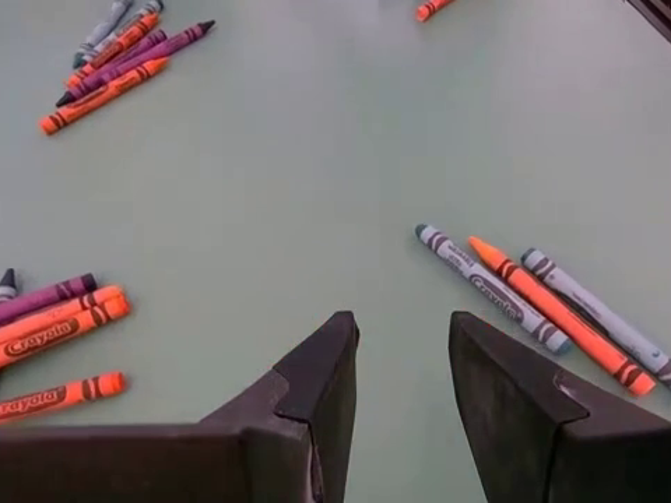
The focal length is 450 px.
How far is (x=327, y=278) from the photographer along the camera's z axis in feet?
0.703

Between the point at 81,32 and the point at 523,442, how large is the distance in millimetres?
428

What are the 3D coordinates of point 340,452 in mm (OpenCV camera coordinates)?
(1, 36, 81)

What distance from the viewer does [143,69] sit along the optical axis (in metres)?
0.317

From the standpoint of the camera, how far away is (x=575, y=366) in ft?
0.579

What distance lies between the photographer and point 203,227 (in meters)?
0.241

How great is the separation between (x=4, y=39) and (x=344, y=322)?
42.5 centimetres

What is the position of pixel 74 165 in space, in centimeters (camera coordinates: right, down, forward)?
(-15.6, -5.2, 28.0)

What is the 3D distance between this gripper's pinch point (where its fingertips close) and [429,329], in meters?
0.090

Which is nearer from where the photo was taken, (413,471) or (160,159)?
(413,471)

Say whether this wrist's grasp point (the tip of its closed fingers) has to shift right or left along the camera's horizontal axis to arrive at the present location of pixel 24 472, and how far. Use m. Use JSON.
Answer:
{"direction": "left", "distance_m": 0.041}

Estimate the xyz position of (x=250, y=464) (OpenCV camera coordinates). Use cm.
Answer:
(-0.7, 1.7, 3.7)

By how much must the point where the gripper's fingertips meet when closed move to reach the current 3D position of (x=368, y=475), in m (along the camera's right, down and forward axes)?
(-0.004, 0.063, 0.056)

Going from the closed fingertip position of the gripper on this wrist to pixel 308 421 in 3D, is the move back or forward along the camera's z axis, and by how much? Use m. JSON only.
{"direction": "back", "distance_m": 0.050}

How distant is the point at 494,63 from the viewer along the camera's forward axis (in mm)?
288

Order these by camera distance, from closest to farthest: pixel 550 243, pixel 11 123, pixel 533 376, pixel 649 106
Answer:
pixel 533 376, pixel 550 243, pixel 649 106, pixel 11 123

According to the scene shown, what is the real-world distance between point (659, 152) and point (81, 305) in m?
0.298

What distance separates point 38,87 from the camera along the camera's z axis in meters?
0.331

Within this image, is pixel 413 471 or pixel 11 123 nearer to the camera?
pixel 413 471

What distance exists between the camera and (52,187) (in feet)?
0.889

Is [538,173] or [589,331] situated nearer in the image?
[589,331]

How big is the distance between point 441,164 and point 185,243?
0.465ft

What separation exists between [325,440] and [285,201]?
18.8 centimetres

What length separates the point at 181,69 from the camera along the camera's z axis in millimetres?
323

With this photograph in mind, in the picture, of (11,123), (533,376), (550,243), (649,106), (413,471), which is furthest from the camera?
(11,123)

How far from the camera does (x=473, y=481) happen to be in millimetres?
159

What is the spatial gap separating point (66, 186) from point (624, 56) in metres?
0.351
